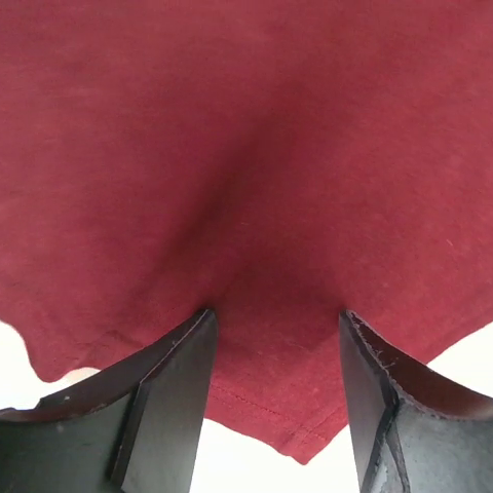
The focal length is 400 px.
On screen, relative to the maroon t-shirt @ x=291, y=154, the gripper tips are lower.
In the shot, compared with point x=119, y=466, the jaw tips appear higher.
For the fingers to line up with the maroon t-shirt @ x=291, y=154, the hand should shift 6mm to the right.
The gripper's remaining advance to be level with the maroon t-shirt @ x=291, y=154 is 23mm.
